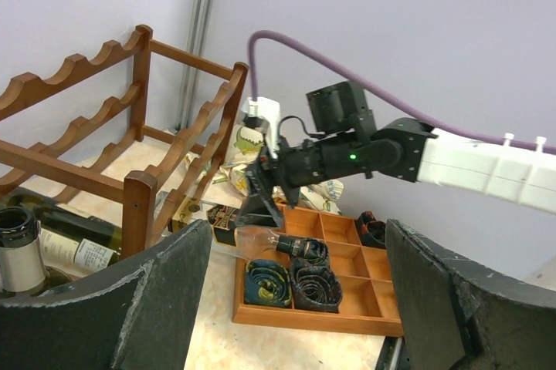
If a marble started at the rack seen at <33, 161> and rolled straight toward the right edge of the photo, would it cross the photo's centre line?

yes

After a horizontal flip of this photo, the gripper would be on which side of the wine bottle seen at <26, 277>: right or left?

left

